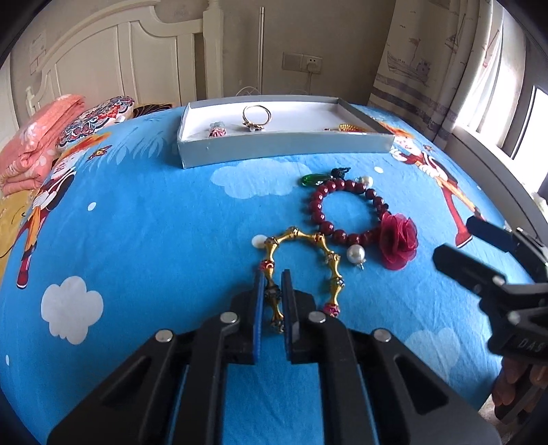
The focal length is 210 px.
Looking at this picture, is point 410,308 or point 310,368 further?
point 410,308

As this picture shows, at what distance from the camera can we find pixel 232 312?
7.9cm

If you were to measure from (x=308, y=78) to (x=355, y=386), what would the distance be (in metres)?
1.017

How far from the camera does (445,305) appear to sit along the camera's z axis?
120 mm

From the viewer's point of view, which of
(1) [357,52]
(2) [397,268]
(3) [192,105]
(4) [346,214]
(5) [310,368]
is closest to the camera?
(5) [310,368]

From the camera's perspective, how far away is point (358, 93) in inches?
31.71

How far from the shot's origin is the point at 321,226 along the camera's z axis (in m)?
0.158

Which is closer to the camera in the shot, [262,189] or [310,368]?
[310,368]

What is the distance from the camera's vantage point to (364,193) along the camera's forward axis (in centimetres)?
19.8

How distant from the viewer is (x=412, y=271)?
0.141m

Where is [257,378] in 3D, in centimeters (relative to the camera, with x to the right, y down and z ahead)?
(-0.9, 8.3, 9.2)

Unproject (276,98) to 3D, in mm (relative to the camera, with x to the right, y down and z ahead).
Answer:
(7, -226, 326)

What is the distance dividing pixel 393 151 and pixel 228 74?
815 mm

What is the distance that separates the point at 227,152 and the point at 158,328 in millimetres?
176

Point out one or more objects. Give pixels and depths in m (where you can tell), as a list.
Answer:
- grey box (284,150): 0.227 m
- red bead bracelet (342,212)
- gold bracelet (301,239)

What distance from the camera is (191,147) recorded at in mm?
191

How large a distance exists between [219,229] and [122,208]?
0.353 feet

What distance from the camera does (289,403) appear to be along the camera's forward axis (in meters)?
0.083
